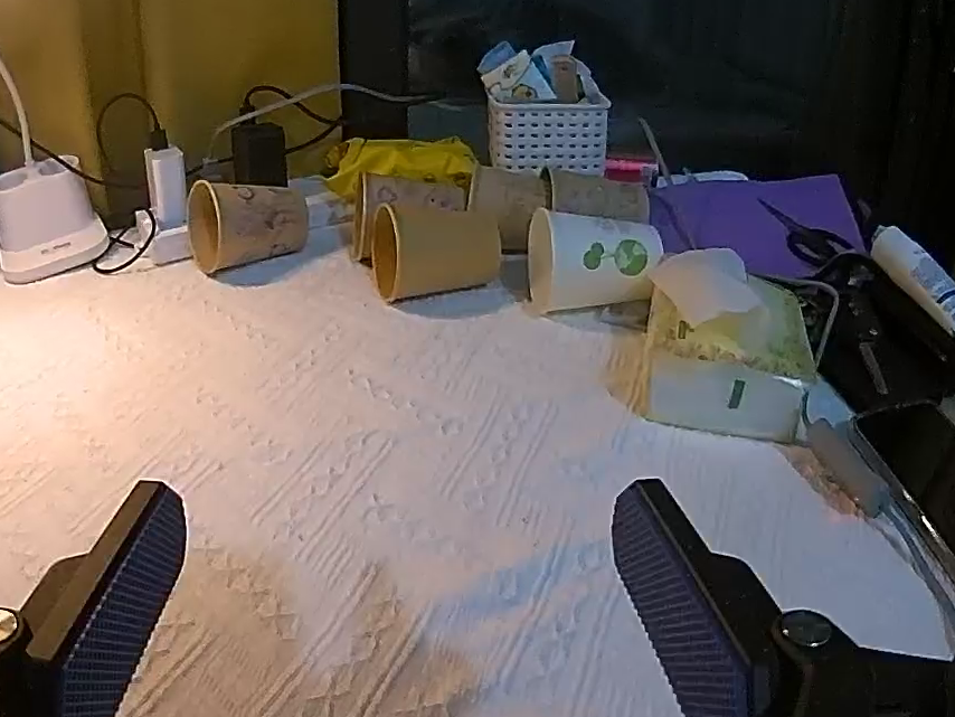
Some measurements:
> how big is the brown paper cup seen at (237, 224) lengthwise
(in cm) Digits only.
9.7
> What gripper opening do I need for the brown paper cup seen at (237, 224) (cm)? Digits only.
5.9
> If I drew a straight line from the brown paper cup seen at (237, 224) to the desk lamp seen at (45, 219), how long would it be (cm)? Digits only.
19.9
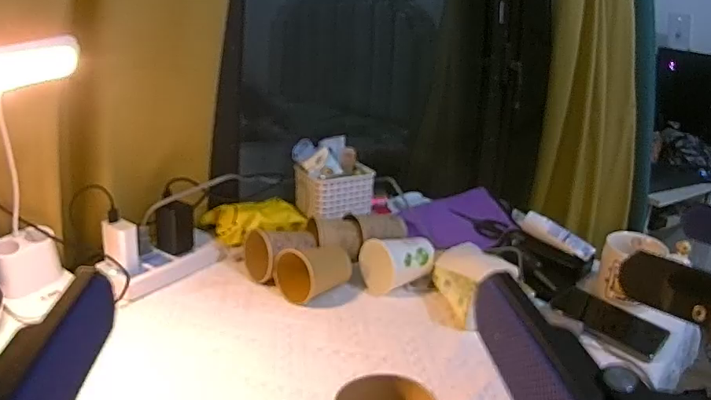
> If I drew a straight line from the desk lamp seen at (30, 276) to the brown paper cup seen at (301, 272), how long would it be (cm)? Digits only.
33.5
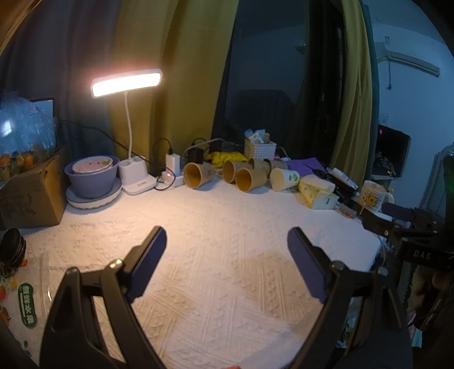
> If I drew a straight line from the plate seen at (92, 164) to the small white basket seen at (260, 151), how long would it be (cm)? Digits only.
56.2
